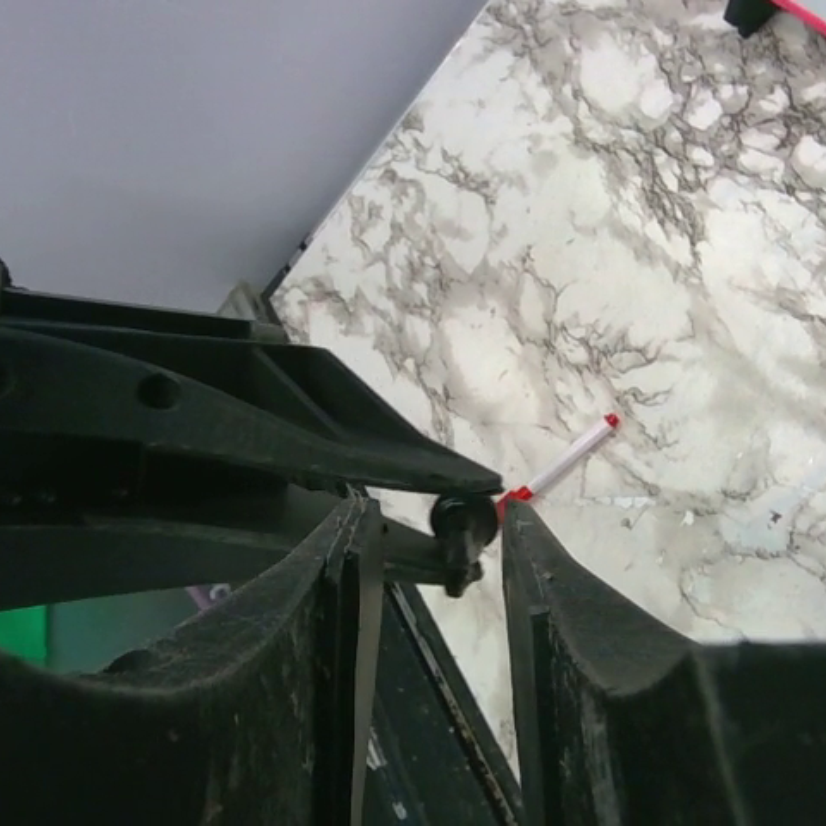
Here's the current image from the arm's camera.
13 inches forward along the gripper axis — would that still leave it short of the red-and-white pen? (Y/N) N
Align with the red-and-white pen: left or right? right
